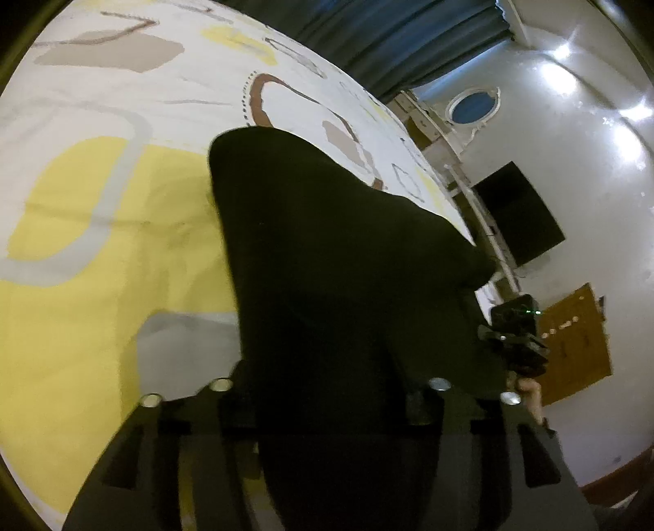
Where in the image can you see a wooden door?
[576, 343]

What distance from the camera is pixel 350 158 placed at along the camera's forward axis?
0.383 m

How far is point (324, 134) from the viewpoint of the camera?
361mm

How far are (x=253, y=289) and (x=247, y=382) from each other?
1.68 inches

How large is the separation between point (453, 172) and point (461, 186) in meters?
0.215

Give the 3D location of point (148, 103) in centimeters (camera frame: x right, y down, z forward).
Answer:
(-16.6, -15.5, 14.3)

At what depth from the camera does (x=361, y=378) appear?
3.73 inches

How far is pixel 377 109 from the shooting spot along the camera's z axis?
100.5cm

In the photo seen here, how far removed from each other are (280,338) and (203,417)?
0.151 ft

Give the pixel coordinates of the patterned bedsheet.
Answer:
(102, 228)

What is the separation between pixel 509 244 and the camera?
1.595 metres

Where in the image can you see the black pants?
(327, 261)

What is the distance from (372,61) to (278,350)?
326.4cm

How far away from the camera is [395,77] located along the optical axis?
7.646 feet

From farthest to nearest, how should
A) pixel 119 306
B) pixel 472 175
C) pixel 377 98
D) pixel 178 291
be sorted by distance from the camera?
pixel 377 98
pixel 472 175
pixel 178 291
pixel 119 306

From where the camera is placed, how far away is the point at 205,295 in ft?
0.409

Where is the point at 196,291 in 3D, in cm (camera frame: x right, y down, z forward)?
(-7.2, 1.0, 12.2)

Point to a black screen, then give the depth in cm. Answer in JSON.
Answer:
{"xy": [519, 213], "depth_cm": 154.7}

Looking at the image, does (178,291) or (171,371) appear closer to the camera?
(171,371)

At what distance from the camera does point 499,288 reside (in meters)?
1.611
